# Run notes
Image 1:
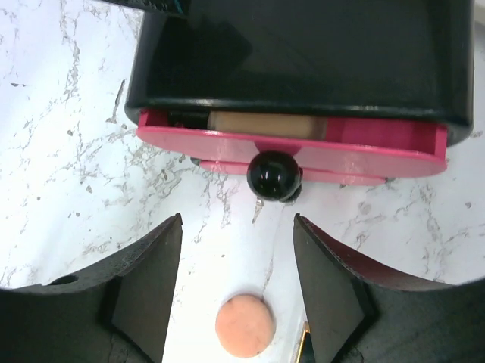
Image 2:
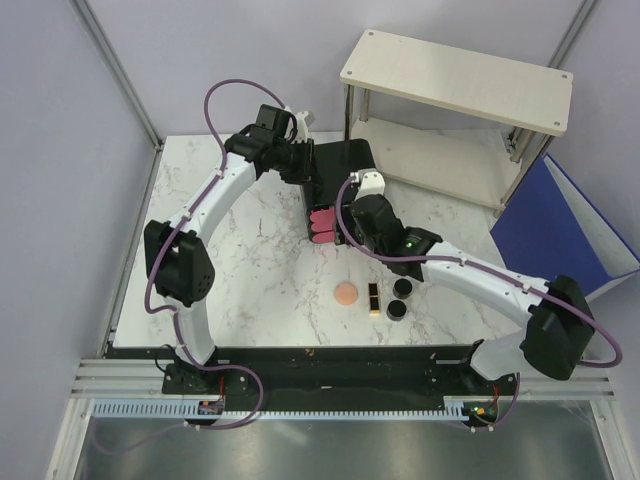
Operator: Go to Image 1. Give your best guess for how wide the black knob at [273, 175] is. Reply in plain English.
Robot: Close to 31 millimetres.
